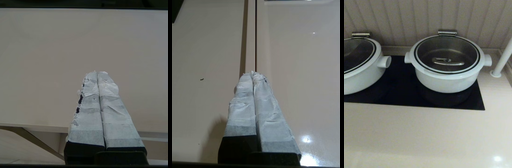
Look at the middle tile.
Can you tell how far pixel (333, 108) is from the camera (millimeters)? From the look of it, pixel (333, 108) is 214 millimetres from the camera.
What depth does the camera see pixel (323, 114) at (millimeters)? The camera depth at pixel (323, 114) is 207 millimetres.
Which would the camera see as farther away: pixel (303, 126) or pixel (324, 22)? From the camera's viewpoint, the farther of pixel (303, 126) and pixel (324, 22) is pixel (324, 22).
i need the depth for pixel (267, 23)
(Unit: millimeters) In this image, the depth of pixel (267, 23) is roughly 304 millimetres.
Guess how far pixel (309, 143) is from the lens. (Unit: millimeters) Pixel (309, 143) is at a depth of 187 millimetres.
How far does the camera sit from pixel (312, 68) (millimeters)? Pixel (312, 68) appears at a camera distance of 248 millimetres.
